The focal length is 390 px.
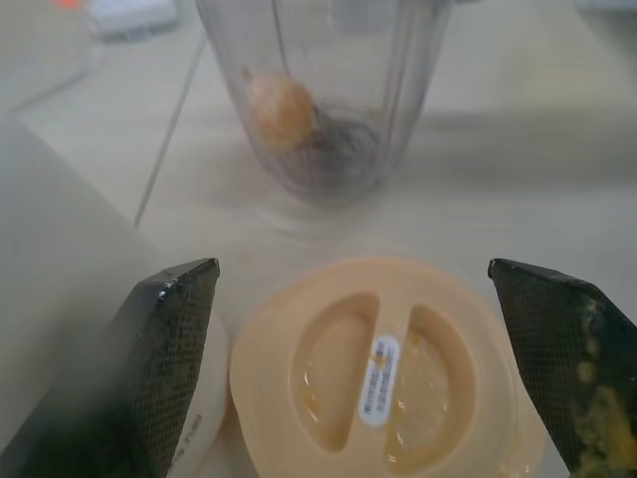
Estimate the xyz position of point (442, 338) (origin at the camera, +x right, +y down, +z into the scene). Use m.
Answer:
(0.057, 0.045, 0.178)

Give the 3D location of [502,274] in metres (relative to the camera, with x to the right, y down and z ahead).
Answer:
(0.044, 0.008, 0.092)

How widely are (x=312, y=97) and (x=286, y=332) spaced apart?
109mm

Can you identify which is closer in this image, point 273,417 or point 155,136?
point 273,417

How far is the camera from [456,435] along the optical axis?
15.0 centimetres

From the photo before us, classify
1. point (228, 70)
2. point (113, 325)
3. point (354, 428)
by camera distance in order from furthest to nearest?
point (228, 70) → point (354, 428) → point (113, 325)

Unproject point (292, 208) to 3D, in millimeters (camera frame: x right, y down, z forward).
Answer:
(-16, -20, 258)

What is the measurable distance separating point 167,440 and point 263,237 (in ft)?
0.60

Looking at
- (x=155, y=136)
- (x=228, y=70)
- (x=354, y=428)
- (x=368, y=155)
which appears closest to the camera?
(x=354, y=428)

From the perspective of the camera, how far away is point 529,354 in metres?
0.08

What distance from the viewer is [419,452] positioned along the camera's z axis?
5.87 inches

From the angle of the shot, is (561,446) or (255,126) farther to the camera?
(255,126)

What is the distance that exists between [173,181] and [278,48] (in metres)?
0.15

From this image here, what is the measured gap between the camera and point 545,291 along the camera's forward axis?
75mm

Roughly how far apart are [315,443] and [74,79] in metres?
0.39

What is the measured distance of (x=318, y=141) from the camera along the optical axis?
21.2cm

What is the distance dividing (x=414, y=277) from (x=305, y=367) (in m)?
0.07

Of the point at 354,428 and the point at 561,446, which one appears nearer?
the point at 561,446

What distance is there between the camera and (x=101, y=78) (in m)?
0.37

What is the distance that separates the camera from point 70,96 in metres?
0.35

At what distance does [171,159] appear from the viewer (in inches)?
11.55

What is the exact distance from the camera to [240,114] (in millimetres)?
207
